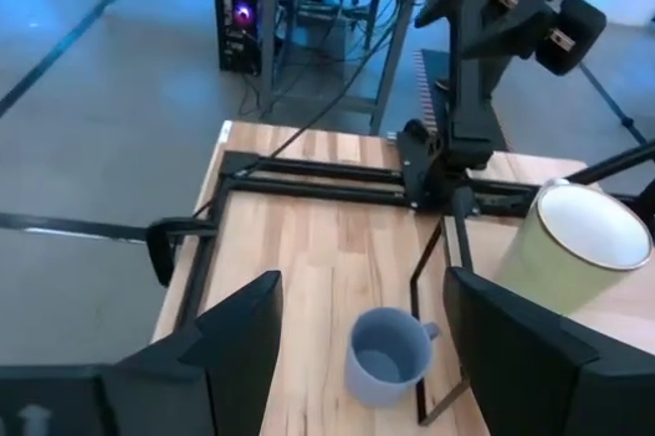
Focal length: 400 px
Prompt: Estimate the distance between the camera and the mug at pixel (582, 242).
Response: Close to 31.9 cm.

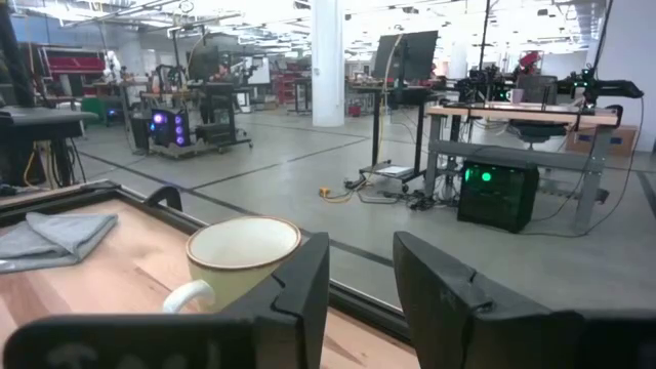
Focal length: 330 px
Prompt: Estimate the distance between the camera and the mug at pixel (240, 247).
Response: Close to 29.7 cm.

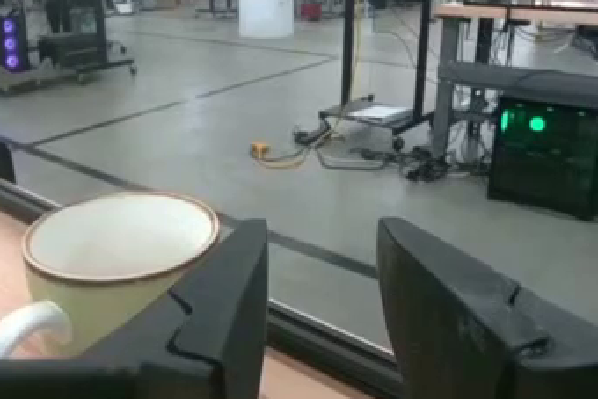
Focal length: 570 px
Prompt: Estimate the distance between the camera and the mug at pixel (115, 245).
Response: Close to 29.7 cm.

